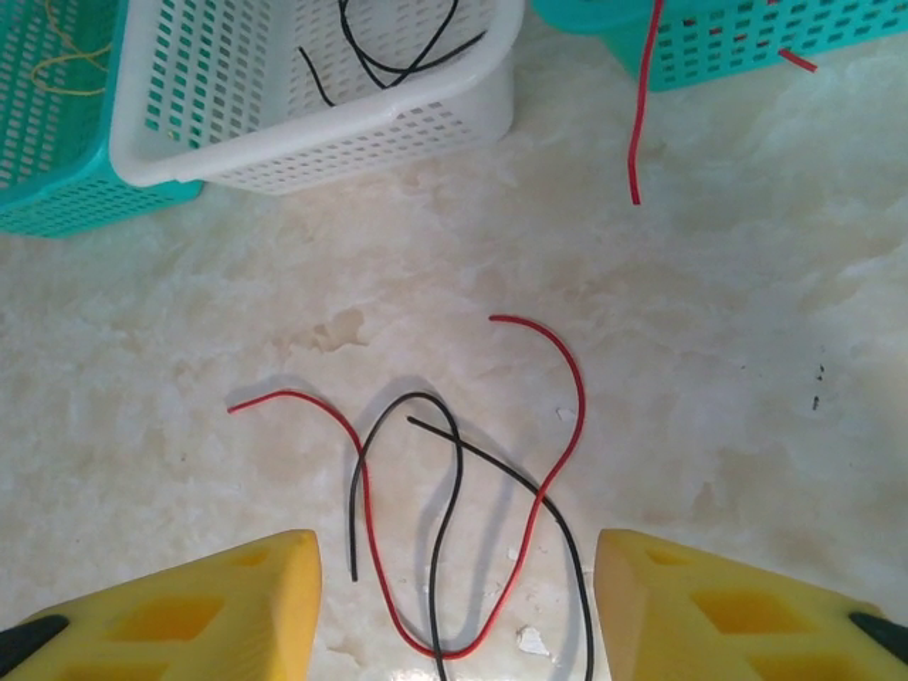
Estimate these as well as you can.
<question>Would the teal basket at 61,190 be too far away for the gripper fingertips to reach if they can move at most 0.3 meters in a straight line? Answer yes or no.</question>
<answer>yes</answer>
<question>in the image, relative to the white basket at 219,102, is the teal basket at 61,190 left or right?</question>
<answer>left</answer>
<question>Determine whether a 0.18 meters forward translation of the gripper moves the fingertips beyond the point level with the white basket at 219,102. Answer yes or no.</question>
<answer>no</answer>
